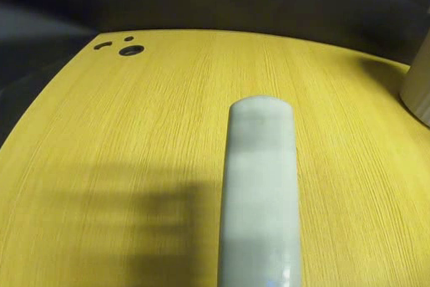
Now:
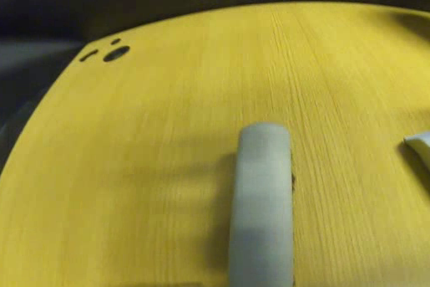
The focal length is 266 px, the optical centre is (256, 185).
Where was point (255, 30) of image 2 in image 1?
[250, 57]
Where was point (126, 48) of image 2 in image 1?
[140, 48]
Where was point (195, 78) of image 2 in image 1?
[204, 87]
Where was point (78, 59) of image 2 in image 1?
[92, 47]
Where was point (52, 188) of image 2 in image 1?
[70, 152]
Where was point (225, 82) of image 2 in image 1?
[227, 95]
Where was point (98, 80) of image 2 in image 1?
[114, 71]
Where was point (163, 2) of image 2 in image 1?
[178, 14]
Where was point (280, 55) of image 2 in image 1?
[269, 82]
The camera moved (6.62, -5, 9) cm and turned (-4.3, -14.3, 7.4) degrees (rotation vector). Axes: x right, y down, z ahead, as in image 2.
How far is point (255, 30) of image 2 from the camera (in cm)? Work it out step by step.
Match in image 1: (250, 57)
Lens distortion: too large to triangulate
Depth: about 35.7 cm
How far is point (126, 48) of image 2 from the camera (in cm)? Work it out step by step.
Match in image 1: (140, 48)
Lens distortion: too large to triangulate
Depth: about 39.2 cm
